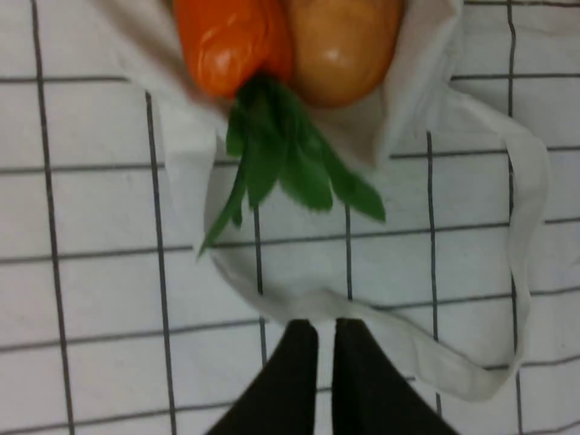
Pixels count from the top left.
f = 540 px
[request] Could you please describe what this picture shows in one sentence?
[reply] A dark gripper is over a white surface with a black grid, where an orange carrot-like item with green leaves and a rounded brown item sit in a white cloth bag with a long strap.
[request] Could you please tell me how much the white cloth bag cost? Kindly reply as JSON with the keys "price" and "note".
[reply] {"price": null, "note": "The price can't be told from the photo."}
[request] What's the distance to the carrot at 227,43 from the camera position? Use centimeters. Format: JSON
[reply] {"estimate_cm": 18.9}
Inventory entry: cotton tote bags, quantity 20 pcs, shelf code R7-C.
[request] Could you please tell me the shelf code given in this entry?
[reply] Shelf code R7-C
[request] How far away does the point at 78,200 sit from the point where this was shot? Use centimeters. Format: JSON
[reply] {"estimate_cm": 26.2}
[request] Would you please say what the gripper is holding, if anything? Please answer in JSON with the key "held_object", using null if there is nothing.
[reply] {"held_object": null}
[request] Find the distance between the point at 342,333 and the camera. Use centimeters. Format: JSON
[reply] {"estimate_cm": 10.6}
